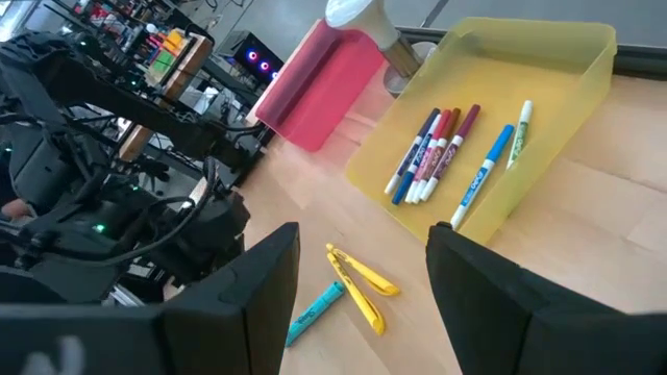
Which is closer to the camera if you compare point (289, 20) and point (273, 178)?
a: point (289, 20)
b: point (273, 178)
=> b
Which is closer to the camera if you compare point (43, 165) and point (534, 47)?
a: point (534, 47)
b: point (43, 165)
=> b
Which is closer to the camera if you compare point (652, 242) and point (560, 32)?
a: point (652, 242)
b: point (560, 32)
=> a
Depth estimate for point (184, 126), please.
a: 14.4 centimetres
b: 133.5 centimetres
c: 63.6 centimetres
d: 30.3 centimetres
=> c
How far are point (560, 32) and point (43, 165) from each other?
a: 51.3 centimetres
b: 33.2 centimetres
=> a
